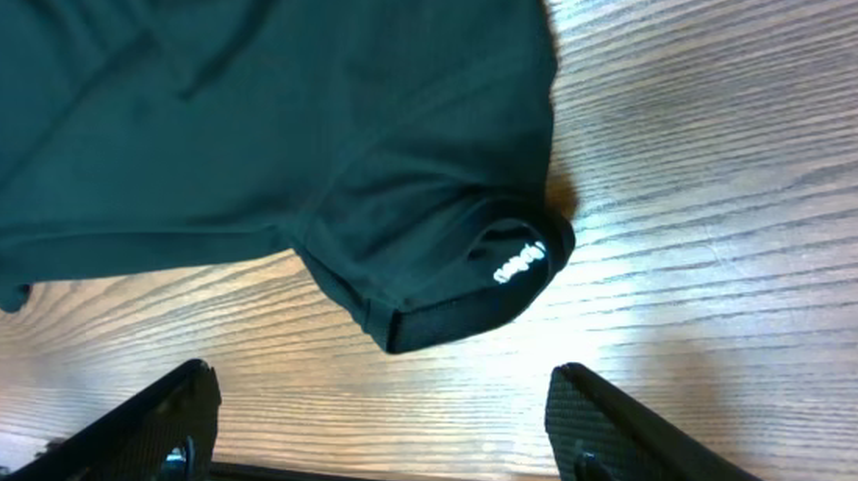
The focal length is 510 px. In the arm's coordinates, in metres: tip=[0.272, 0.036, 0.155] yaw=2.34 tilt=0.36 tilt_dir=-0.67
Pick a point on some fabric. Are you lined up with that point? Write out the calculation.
Fabric: at (193, 94)
Going straight down, the gripper lands at: (508, 128)
Offset right in the picture ≈ -0.176 m
Offset up in the picture ≈ -0.002 m
Picture right, in the arm's axes = (cos(yaw), sin(yaw)) = (cos(2.34), sin(2.34)) = (-0.696, 0.718)
Picture up, in the arm's axes = (-sin(yaw), cos(yaw)) = (-0.718, -0.696)
Move = offset right × picture right + offset up × picture up = -0.176 × (-0.696, 0.718) + (-0.002) × (-0.718, -0.696) = (0.124, -0.125) m
New position = tip + move = (0.272, 0.036) + (0.124, -0.125) = (0.396, -0.089) m
Distance to move = √(0.124² + (-0.125)²) = 0.176 m
Lined up (within 0.02 m)? 0.176 ≥ 0.02, so no
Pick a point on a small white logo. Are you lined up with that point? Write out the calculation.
Small white logo: at (533, 252)
Going straight down, the gripper lands at: (508, 128)
Offset right in the picture ≈ 0.020 m
Offset up in the picture ≈ -0.051 m
Picture right, in the arm's axes = (cos(yaw), sin(yaw)) = (cos(2.34), sin(2.34)) = (-0.696, 0.718)
Picture up, in the arm's axes = (-sin(yaw), cos(yaw)) = (-0.718, -0.696)
Move = offset right × picture right + offset up × picture up = 0.020 × (-0.696, 0.718) + (-0.051) × (-0.718, -0.696) = (0.023, 0.050) m
New position = tip + move = (0.272, 0.036) + (0.023, 0.050) = (0.295, 0.086) m
Distance to move = √(0.023² + 0.050²) = 0.055 m
Lined up (within 0.02 m)? 0.055 ≥ 0.02, so no
